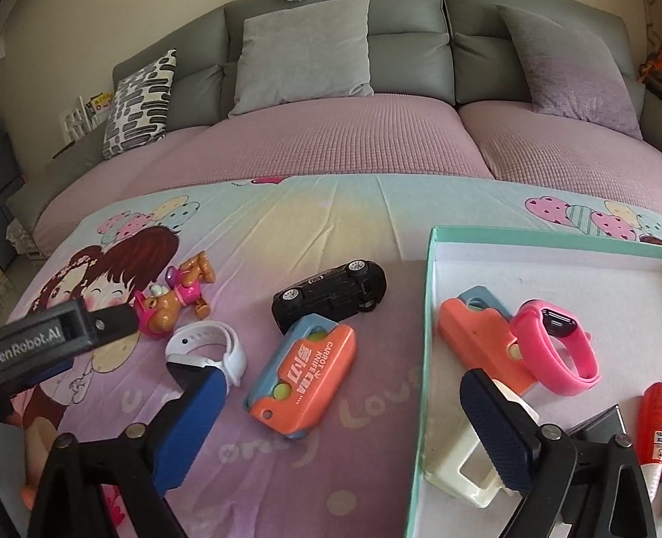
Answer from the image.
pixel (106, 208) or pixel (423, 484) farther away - Pixel (106, 208)
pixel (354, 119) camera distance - 50.9cm
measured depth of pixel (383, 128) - 46.2cm
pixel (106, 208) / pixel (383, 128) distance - 53.9cm
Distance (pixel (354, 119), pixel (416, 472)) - 55.3cm
